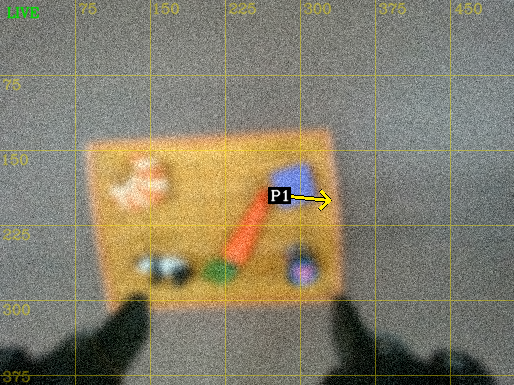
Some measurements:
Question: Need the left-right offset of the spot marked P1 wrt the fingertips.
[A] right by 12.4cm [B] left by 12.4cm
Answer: [A] right by 12.4cm

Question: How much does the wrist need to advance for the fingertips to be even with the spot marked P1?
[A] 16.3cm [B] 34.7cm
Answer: [B] 34.7cm

